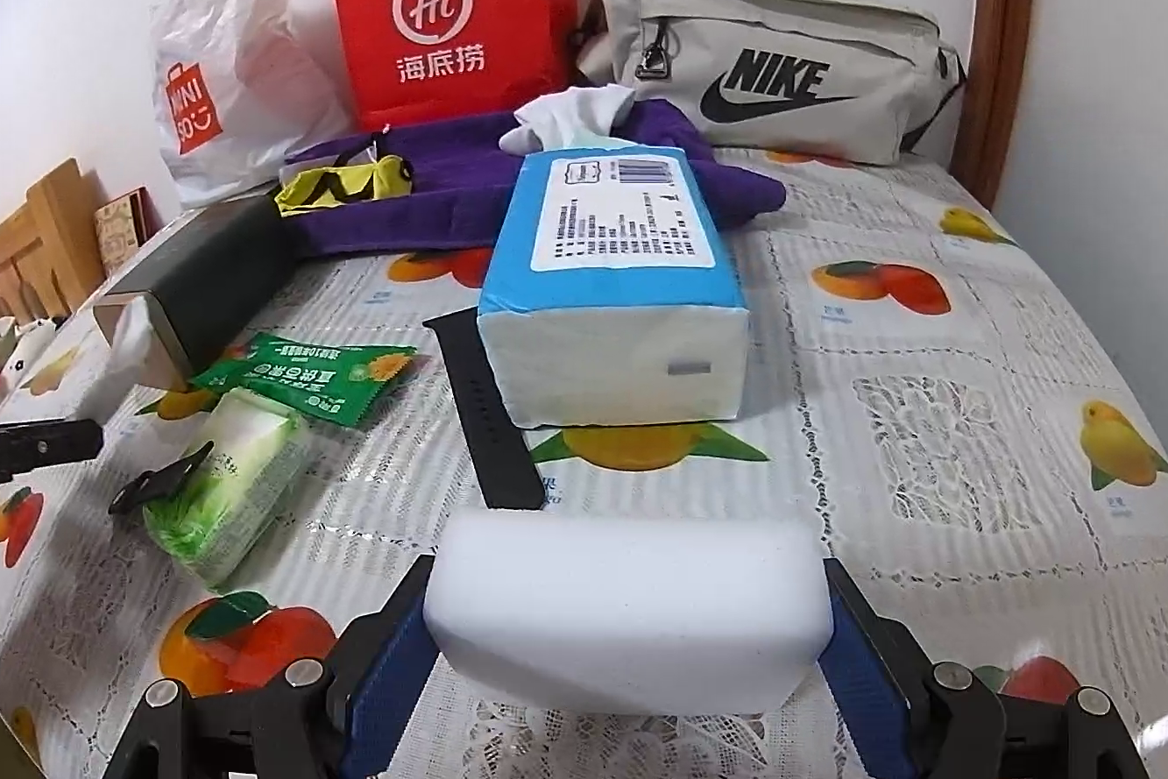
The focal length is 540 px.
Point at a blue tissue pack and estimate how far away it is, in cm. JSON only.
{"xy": [610, 314], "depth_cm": 16.7}
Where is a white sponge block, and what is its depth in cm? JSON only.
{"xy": [552, 611], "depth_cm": 9.5}
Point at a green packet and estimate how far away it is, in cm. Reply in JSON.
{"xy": [333, 385], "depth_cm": 21.5}
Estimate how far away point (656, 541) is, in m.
0.10
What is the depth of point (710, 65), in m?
0.40
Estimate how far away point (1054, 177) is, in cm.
40.4
